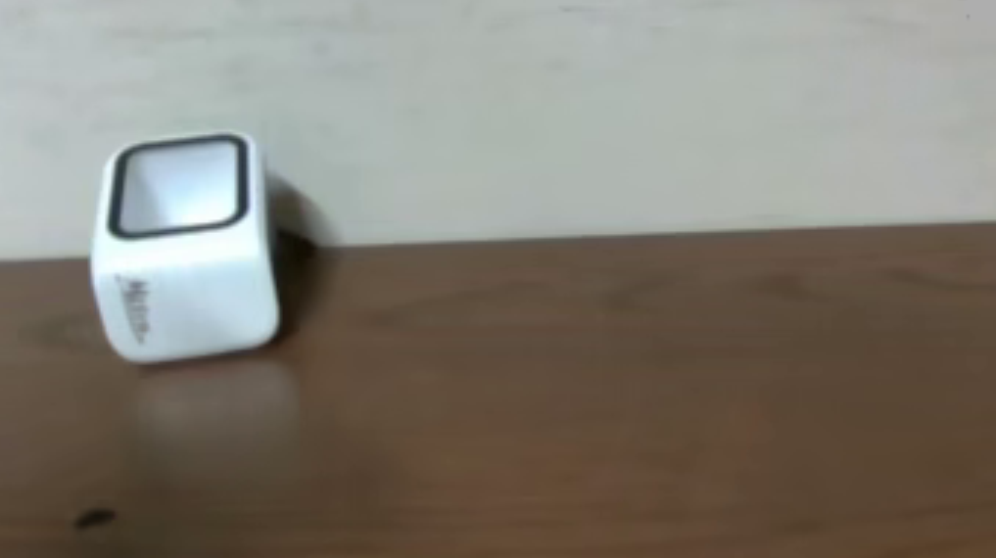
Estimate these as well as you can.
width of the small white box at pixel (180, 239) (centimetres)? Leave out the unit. 9
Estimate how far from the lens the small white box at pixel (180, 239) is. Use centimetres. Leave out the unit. 47
